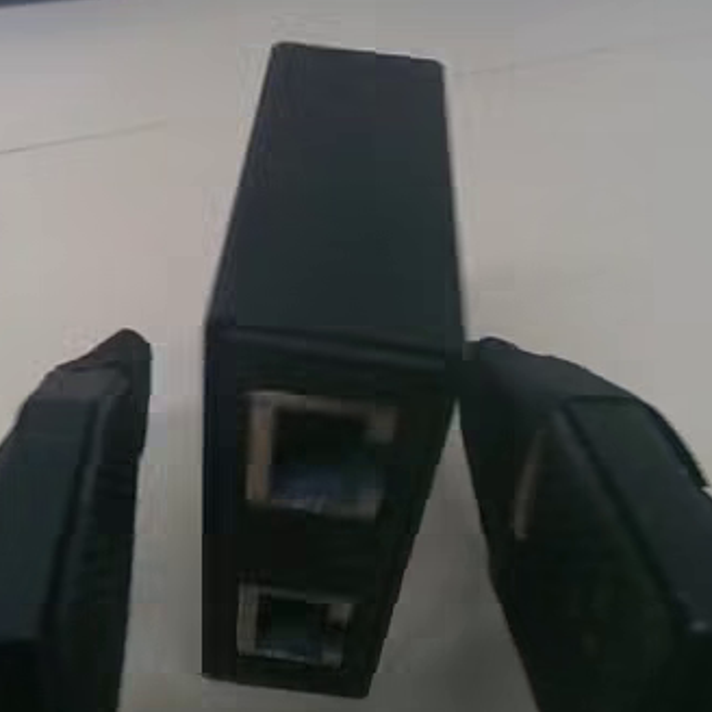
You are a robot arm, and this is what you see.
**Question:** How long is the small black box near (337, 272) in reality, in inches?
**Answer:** Roughly 3 in.

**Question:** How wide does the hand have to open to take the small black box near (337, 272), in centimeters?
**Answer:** I'd estimate 2 cm.

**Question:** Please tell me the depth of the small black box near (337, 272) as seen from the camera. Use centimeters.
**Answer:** The small black box near (337, 272) sits about 8 cm away.

